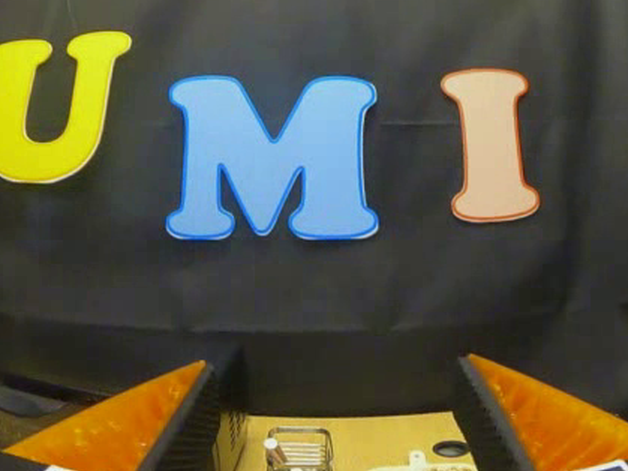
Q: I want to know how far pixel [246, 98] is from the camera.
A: 28.9in.
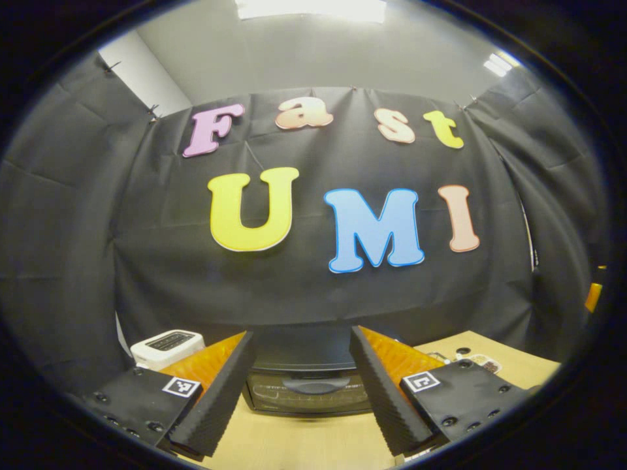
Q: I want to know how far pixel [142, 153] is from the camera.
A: 28.6in.
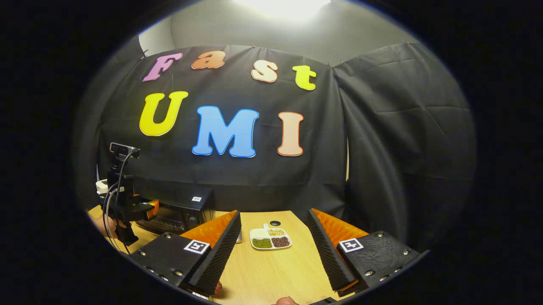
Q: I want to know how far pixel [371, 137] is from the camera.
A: 24.3in.
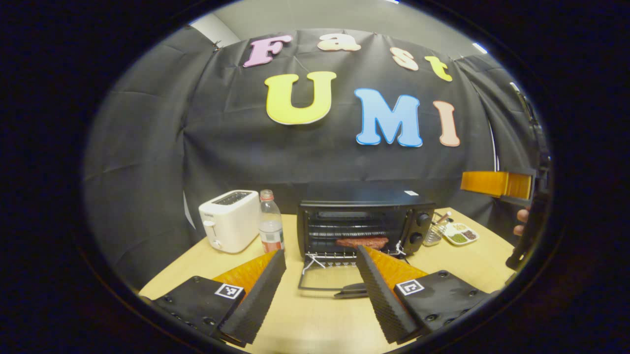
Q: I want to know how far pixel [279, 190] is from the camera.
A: 28.4in.
